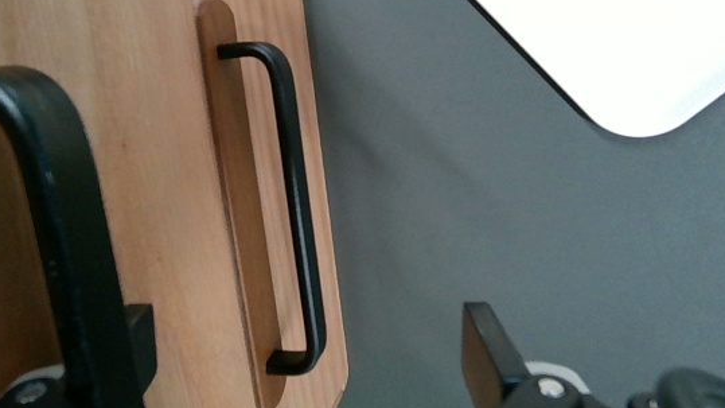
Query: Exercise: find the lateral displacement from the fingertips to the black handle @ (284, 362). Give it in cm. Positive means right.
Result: -1.8
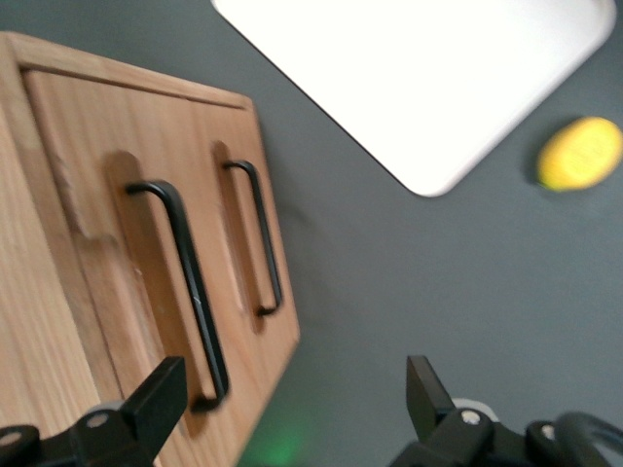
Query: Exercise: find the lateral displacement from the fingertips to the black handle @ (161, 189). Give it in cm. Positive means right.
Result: -9.4
